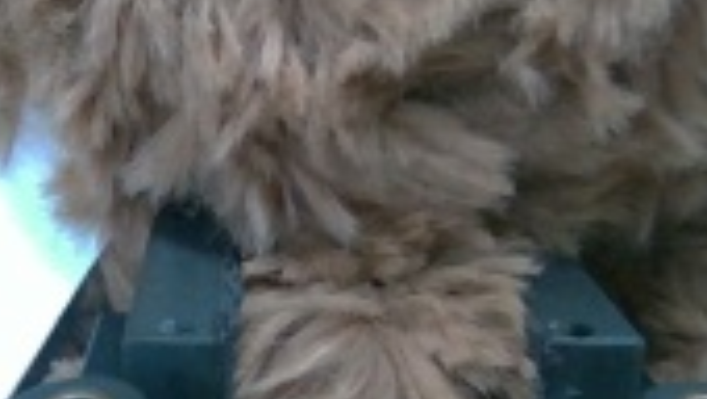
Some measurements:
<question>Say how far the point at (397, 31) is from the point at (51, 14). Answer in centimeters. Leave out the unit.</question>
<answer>3.0</answer>
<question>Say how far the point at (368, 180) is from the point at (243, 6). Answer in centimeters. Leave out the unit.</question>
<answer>1.8</answer>
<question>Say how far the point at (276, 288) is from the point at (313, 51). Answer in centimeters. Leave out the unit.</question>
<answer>2.0</answer>
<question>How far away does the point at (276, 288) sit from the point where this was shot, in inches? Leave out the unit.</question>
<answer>3.1</answer>
